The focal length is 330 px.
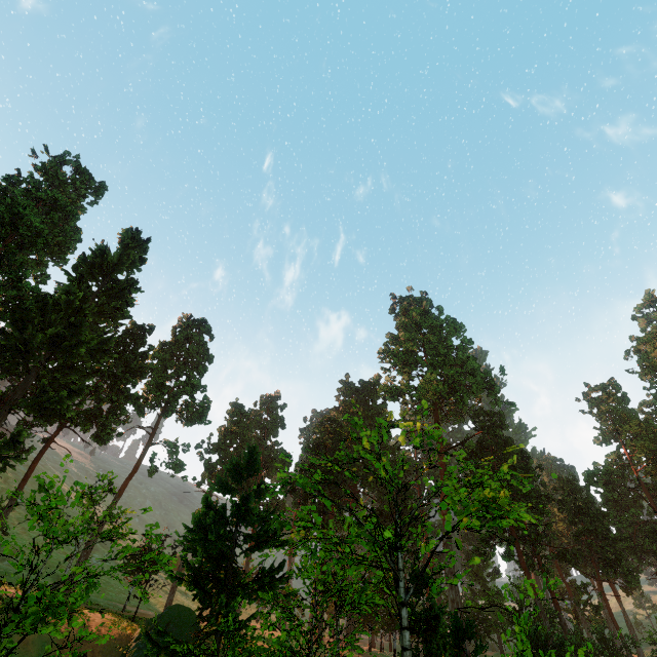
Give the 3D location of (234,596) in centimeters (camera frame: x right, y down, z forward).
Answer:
(-529, 1511, 1848)

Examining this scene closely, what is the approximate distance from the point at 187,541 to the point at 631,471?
189 ft

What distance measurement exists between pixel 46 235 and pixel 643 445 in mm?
74901

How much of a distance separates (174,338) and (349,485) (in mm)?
33106

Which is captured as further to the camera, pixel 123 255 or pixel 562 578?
pixel 562 578

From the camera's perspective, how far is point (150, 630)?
2048cm

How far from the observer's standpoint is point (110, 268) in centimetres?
3375

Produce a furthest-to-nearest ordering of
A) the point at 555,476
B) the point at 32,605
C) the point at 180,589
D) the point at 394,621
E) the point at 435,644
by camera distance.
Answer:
the point at 180,589 → the point at 394,621 → the point at 435,644 → the point at 555,476 → the point at 32,605

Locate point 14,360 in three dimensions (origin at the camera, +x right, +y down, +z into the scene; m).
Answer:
(-27.40, 2.83, 28.70)

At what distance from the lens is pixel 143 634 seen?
16375 millimetres

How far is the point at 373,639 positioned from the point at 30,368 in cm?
6400

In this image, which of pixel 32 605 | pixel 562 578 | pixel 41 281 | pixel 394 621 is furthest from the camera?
pixel 562 578

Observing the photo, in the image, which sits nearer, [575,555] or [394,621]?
[394,621]

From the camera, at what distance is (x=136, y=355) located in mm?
36062

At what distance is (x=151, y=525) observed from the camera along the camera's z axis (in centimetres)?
1024

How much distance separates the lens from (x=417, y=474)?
60.5 m

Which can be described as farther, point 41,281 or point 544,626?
point 41,281

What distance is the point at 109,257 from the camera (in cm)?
3319

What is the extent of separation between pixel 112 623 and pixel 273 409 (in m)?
34.8

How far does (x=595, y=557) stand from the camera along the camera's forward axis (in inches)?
2219

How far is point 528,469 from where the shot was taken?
4112 centimetres

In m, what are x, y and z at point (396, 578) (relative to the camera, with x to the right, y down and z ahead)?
(2.89, 10.58, 13.90)

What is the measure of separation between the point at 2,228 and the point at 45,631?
112 ft
